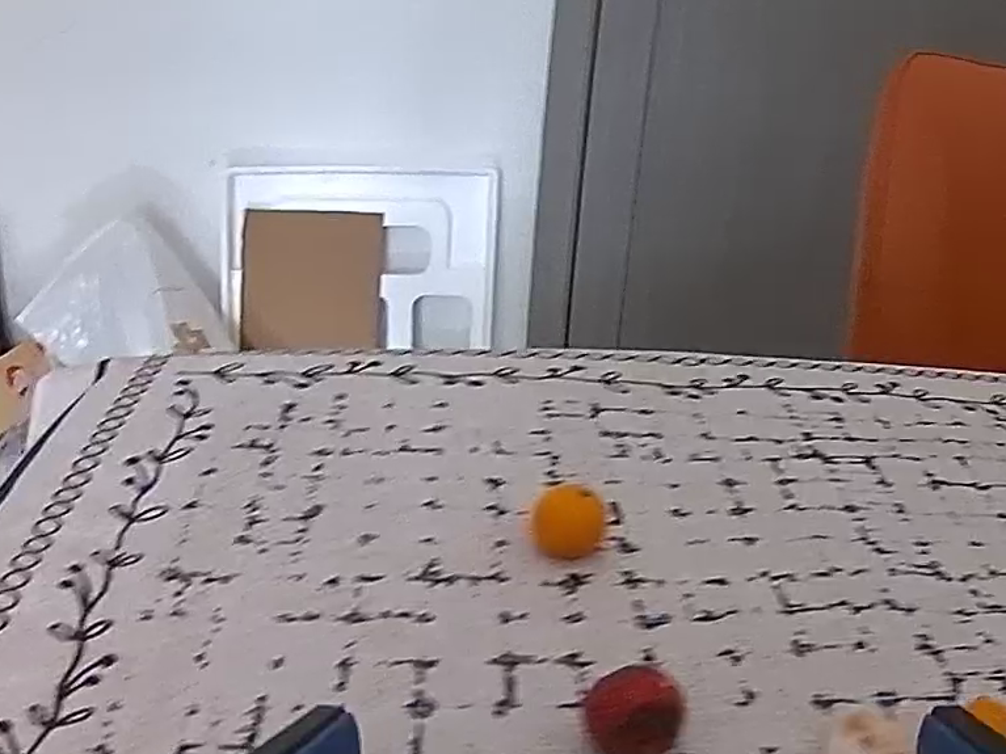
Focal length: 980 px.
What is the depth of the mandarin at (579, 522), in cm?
32.3
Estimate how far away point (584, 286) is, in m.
1.68
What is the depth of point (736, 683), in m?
0.28
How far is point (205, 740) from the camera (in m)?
0.23
